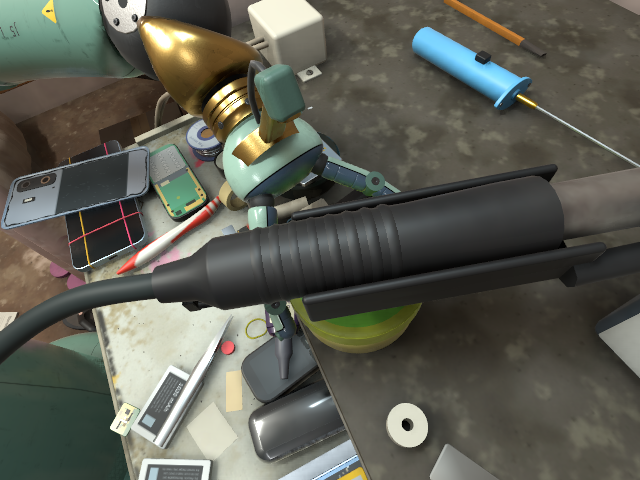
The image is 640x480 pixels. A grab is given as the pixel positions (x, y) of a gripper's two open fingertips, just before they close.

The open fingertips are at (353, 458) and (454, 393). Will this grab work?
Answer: Yes

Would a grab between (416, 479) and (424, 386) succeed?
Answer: Yes

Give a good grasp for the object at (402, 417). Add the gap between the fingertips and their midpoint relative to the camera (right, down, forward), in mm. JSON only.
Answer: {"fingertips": [[383, 388], [429, 468]], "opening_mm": 43, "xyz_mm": [45, 99, 198]}

